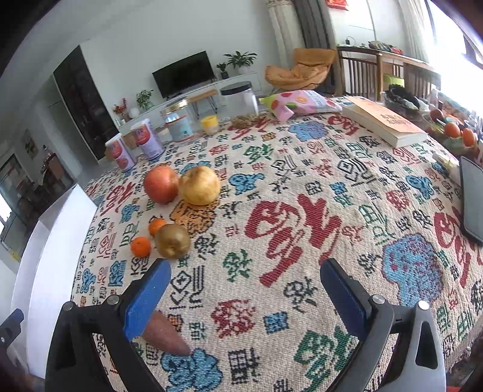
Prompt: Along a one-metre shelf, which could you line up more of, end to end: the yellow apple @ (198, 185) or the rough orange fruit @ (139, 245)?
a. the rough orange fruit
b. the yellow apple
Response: a. the rough orange fruit

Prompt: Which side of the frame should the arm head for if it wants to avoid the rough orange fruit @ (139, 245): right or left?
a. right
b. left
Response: a. right

